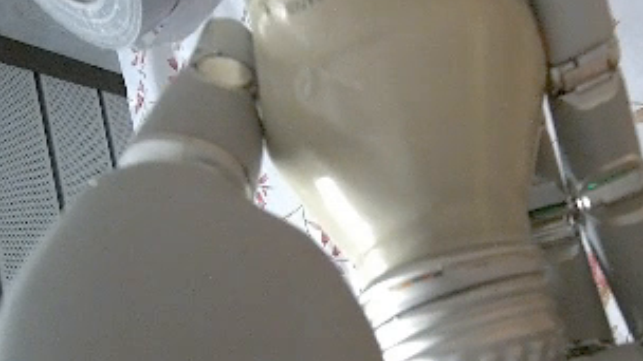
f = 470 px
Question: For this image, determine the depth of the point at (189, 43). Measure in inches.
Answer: 33.3 inches

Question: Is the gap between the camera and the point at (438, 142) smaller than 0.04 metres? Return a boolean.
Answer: false

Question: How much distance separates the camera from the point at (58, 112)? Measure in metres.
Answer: 1.608 metres

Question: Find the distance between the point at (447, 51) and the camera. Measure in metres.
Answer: 0.079 metres

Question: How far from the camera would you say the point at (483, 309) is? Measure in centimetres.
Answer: 7.1 centimetres

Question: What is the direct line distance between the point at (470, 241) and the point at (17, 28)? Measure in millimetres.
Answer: 1756 millimetres

